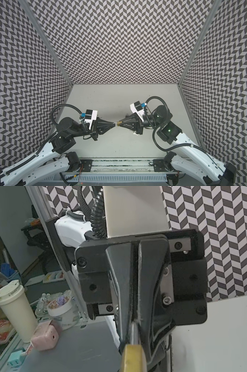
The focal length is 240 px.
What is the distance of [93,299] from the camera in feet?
0.67

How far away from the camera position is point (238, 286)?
765mm

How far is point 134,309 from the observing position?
13.8 cm

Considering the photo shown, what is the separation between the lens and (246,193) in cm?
63.0

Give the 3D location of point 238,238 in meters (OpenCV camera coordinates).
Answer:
(0.336, -0.113, 0.692)

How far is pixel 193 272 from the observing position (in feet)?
0.62

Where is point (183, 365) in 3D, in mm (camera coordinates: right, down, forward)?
(139, 183, 580)

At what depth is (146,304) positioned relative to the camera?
5.38 inches

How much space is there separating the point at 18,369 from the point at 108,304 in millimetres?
657

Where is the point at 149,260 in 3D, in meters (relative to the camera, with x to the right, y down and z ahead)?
(0.017, -0.012, 0.157)

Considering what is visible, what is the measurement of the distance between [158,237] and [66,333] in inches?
27.72

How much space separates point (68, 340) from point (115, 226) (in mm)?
651

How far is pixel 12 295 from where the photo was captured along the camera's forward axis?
77.0 centimetres

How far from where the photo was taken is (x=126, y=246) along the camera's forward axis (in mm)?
169

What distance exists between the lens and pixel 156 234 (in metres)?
0.18
